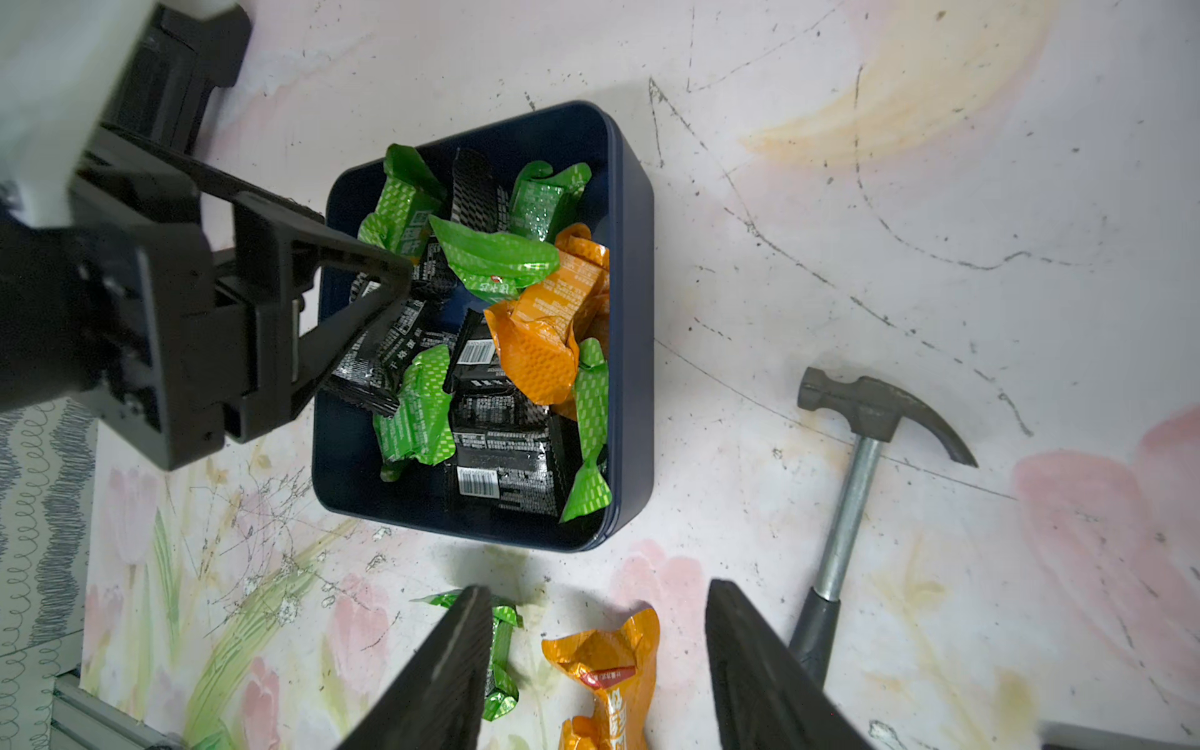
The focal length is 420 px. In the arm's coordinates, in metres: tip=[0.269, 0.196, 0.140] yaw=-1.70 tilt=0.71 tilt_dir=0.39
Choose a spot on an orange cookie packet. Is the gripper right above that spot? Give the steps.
Orange cookie packet: at (606, 660)
Spot straight below the gripper: (696, 512)
Error right in the image: about -0.041 m
Error up in the image: about -0.064 m
Image right, in the arm's axes = (cos(yaw), sin(yaw)) = (cos(-1.70), sin(-1.70)) = (-0.129, -0.992)
Image up, in the arm's axes = (-sin(yaw), cos(yaw)) = (0.992, -0.129)
Move = error right * image right + error up * image up = -0.041 * (-0.129, -0.992) + (-0.064) * (0.992, -0.129) = (-0.058, 0.049) m
Target = tip + move = (0.269, 0.196) + (-0.058, 0.049) = (0.211, 0.245) m
Distance to move = sqrt((-0.058)^2 + 0.049^2) = 0.076 m
Lined up (within 0.02 m)? 0.076 >= 0.02, so no
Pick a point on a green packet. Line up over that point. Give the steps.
Green packet: at (502, 694)
Spot straight below the gripper: (696, 512)
Error right in the image: about -0.109 m
Error up in the image: about -0.099 m
Image right, in the arm's axes = (cos(yaw), sin(yaw)) = (cos(-1.70), sin(-1.70)) = (-0.129, -0.992)
Image up, in the arm's axes = (-sin(yaw), cos(yaw)) = (0.992, -0.129)
Move = error right * image right + error up * image up = -0.109 * (-0.129, -0.992) + (-0.099) * (0.992, -0.129) = (-0.084, 0.121) m
Target = tip + move = (0.269, 0.196) + (-0.084, 0.121) = (0.185, 0.317) m
Distance to move = sqrt((-0.084)^2 + 0.121^2) = 0.147 m
Lined up already (within 0.02 m)? 0.147 >= 0.02, so no
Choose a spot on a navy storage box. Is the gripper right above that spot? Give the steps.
Navy storage box: at (569, 134)
Spot straight below the gripper: (696, 512)
Error right in the image: about -0.050 m
Error up in the image: about 0.173 m
Image right, in the arm's axes = (cos(yaw), sin(yaw)) = (cos(-1.70), sin(-1.70)) = (-0.129, -0.992)
Image up, in the arm's axes = (-sin(yaw), cos(yaw)) = (0.992, -0.129)
Move = error right * image right + error up * image up = -0.050 * (-0.129, -0.992) + 0.173 * (0.992, -0.129) = (0.178, 0.027) m
Target = tip + move = (0.269, 0.196) + (0.178, 0.027) = (0.447, 0.223) m
Distance to move = sqrt(0.178^2 + 0.027^2) = 0.180 m
Lined up (within 0.02 m)? 0.180 >= 0.02, so no
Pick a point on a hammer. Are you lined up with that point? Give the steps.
Hammer: at (872, 404)
Spot straight below the gripper: (696, 512)
Error right in the image: about 0.075 m
Error up in the image: about 0.048 m
Image right, in the arm's axes = (cos(yaw), sin(yaw)) = (cos(-1.70), sin(-1.70)) = (-0.129, -0.992)
Image up, in the arm's axes = (-sin(yaw), cos(yaw)) = (0.992, -0.129)
Move = error right * image right + error up * image up = 0.075 * (-0.129, -0.992) + 0.048 * (0.992, -0.129) = (0.038, -0.081) m
Target = tip + move = (0.269, 0.196) + (0.038, -0.081) = (0.307, 0.115) m
Distance to move = sqrt(0.038^2 + (-0.081)^2) = 0.089 m
Lined up (within 0.02 m)? 0.089 >= 0.02, so no
